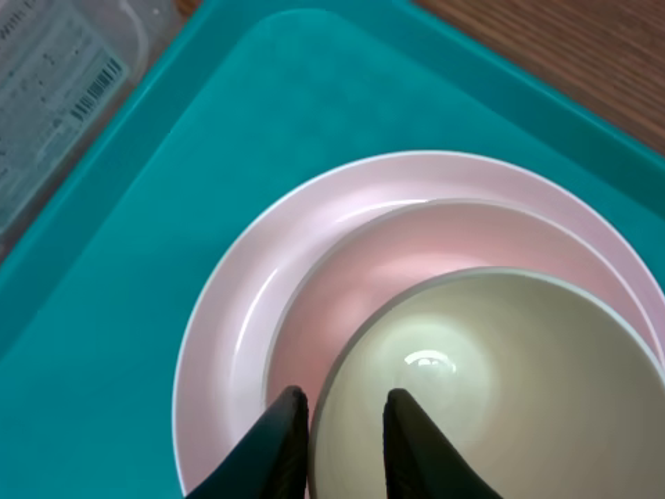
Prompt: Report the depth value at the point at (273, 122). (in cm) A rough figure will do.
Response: 20 centimeters from the camera.

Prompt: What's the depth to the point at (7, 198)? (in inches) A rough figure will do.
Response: Looks like 6 inches.

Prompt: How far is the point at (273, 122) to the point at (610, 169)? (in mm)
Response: The distance is about 144 millimeters.

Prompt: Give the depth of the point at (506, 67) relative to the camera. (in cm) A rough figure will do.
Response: About 18 centimeters from the camera.

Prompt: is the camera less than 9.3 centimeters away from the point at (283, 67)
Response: nope

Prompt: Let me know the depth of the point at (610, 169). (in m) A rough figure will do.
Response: The depth is 0.18 meters.

